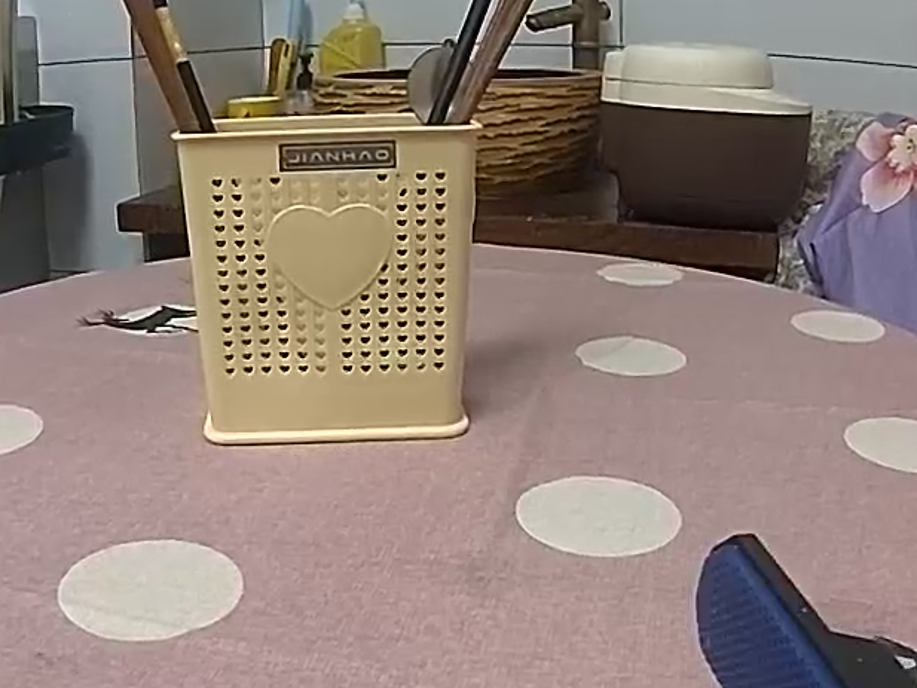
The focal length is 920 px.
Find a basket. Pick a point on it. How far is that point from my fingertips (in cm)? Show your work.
Where the fingertips would meet: pixel (339, 537), depth ≈ 12.9 cm
Basket: pixel (326, 235), depth ≈ 42.5 cm
Ahead = object depth - fingertip depth = 42.5 - 12.9 = 29.6 cm
Right of the fingertips ≈ -0.4 cm
Down from the fingertips ≈ -6.0 cm
Total distance = √(ahead² + right² + down²) = √(29.6² + (-0.4)² + (-6.0)²) = 30.2 cm
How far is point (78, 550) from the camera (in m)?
0.36
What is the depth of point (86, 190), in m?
1.24
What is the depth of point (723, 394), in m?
0.49
